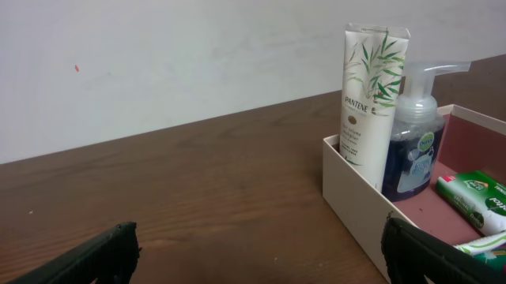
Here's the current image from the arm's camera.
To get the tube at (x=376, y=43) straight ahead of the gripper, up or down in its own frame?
Up
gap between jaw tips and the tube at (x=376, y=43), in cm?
Approx. 19.7 centimeters
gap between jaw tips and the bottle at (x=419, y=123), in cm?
Approx. 25.5 centimeters
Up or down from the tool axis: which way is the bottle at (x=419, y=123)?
Down
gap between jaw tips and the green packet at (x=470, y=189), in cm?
Approx. 31.0 centimeters
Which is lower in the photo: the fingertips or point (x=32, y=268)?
Point (x=32, y=268)
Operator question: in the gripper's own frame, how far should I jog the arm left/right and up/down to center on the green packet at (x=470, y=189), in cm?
Right by 24.3 centimeters, down by 10.2 centimeters
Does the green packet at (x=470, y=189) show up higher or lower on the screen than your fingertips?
Higher
